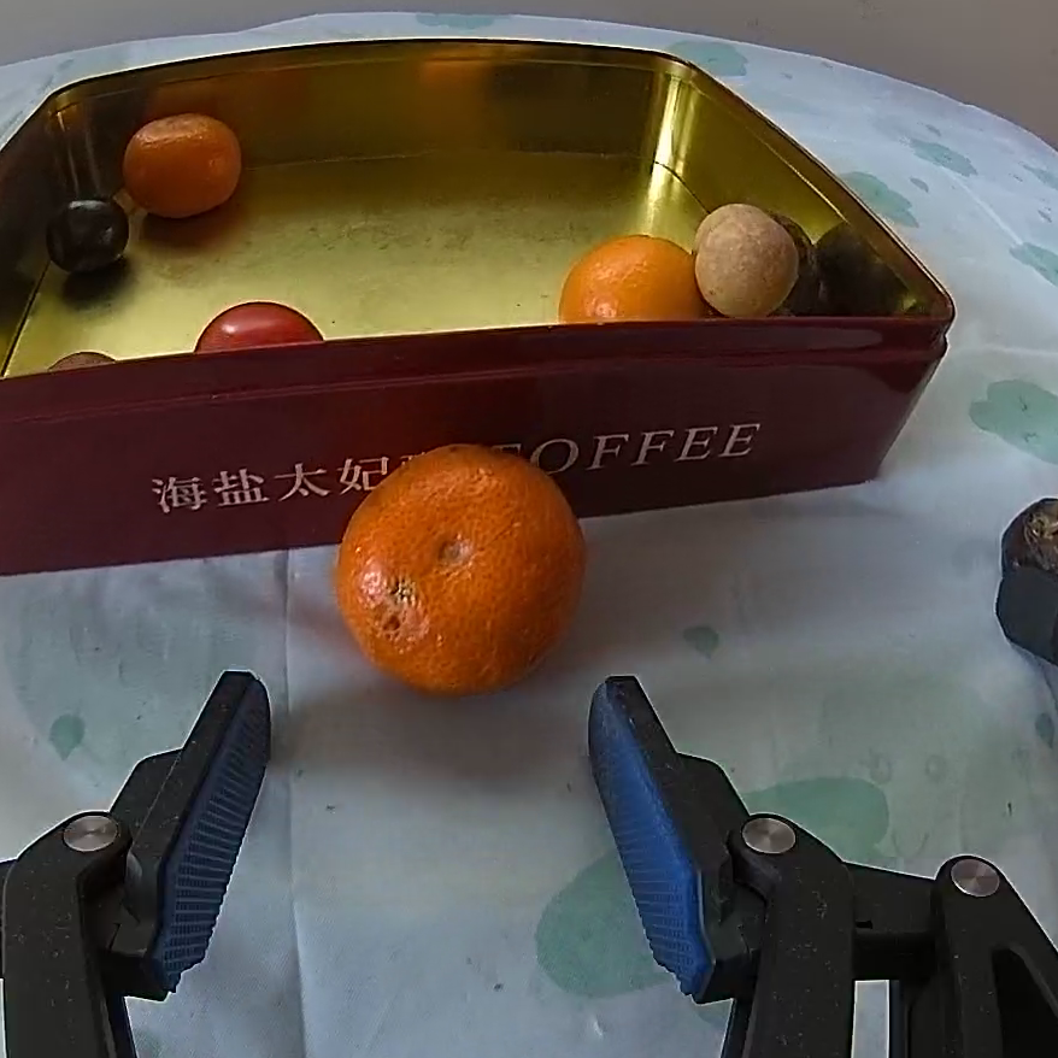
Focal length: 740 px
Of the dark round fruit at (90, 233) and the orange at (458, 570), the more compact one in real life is the dark round fruit.
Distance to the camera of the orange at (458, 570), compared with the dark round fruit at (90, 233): closer.
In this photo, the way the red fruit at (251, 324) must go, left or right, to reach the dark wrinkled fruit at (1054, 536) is right.
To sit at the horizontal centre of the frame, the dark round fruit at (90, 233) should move right.
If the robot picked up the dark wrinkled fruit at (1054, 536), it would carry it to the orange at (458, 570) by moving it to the left in the frame.
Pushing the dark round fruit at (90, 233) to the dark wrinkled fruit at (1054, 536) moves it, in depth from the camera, closer
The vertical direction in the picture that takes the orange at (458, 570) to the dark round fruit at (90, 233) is up.
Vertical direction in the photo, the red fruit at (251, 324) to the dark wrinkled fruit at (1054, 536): down.
